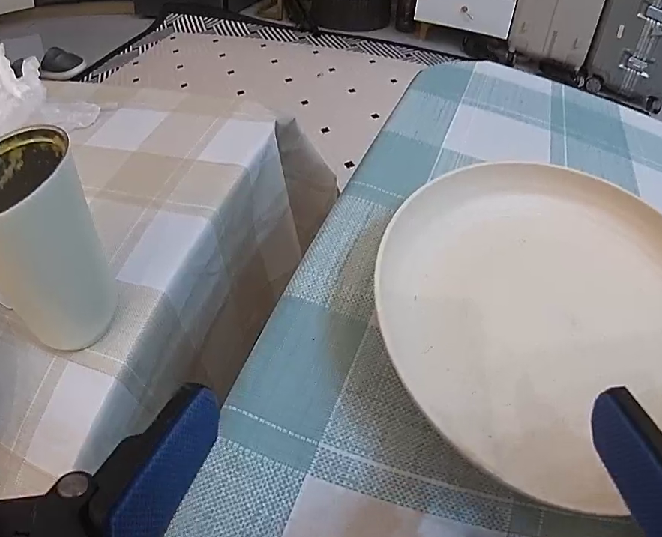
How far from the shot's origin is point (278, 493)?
18.7cm

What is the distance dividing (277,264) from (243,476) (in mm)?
474

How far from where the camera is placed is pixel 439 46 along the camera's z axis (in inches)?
76.41

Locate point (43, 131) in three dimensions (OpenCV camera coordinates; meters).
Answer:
(-0.219, -0.098, 0.286)

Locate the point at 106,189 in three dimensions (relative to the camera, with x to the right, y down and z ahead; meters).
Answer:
(-0.261, -0.087, 0.481)

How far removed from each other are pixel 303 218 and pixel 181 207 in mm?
269

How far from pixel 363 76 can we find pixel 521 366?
1.632m

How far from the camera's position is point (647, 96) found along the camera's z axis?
167.1 centimetres

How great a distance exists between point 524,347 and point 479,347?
0.088ft

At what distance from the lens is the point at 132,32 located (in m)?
1.990

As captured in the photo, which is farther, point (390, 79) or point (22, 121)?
point (390, 79)

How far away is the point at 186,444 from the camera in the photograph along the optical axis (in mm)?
97

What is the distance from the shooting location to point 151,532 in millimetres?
77

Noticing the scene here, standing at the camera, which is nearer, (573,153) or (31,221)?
(31,221)

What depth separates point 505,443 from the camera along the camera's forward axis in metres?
0.199

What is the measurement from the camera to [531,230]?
0.290 metres

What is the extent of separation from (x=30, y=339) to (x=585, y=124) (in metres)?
0.586

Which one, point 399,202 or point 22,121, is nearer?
point 399,202

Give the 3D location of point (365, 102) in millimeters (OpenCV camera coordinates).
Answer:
(108, -574, 1520)

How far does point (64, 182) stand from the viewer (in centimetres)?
25.8

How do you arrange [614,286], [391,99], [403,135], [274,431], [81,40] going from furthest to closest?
[81,40]
[391,99]
[403,135]
[614,286]
[274,431]

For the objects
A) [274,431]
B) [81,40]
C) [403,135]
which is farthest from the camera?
[81,40]

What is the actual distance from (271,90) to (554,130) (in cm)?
132.9
